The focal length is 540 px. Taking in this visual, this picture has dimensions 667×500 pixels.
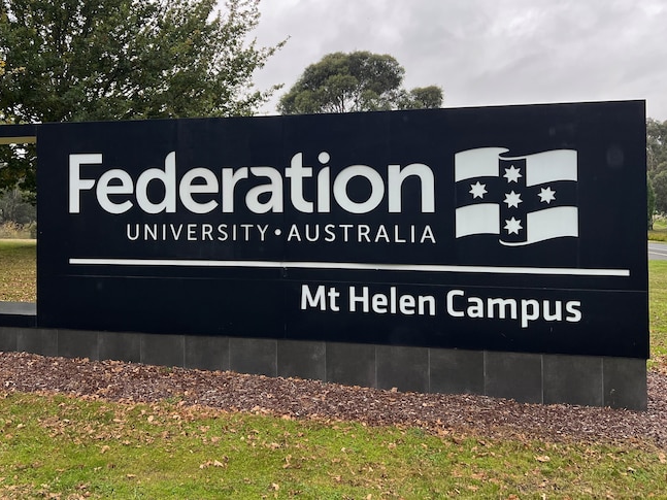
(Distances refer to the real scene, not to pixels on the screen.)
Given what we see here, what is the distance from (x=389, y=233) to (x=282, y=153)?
1.54m

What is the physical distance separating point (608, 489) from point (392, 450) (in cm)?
156

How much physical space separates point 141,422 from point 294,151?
10.8ft

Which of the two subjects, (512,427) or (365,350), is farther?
(365,350)

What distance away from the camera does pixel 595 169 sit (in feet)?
18.1

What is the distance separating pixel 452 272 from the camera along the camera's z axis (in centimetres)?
585

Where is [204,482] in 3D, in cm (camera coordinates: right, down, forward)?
(-92, 166, 380)

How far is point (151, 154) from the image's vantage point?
21.4ft

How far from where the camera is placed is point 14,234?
3903cm

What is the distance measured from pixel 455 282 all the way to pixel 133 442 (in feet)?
11.6

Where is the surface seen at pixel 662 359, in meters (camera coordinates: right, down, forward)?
(4.56, 1.52, 7.71)

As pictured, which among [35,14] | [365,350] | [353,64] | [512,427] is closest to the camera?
[512,427]

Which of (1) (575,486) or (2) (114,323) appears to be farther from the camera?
(2) (114,323)

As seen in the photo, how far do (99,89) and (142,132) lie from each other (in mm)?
12884

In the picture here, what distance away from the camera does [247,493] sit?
3.68 metres

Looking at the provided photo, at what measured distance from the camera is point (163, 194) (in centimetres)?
652

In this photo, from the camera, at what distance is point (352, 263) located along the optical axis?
6057mm

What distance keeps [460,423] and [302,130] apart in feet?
11.6

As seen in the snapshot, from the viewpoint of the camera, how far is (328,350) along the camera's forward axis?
6.16m

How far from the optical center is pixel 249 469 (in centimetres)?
403

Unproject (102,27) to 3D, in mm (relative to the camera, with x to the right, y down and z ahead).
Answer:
(-6949, -6698, 15862)

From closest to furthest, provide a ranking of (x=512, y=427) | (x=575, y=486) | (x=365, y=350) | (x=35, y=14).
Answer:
(x=575, y=486) → (x=512, y=427) → (x=365, y=350) → (x=35, y=14)

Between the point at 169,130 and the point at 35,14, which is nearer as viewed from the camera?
the point at 169,130
